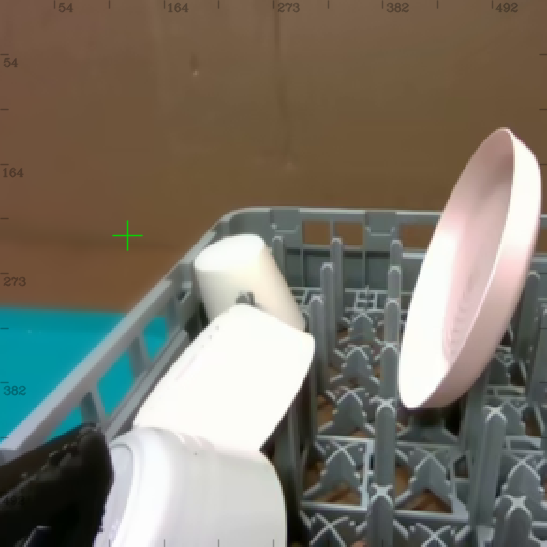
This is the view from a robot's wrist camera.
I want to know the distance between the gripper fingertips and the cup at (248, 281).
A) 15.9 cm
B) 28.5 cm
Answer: B
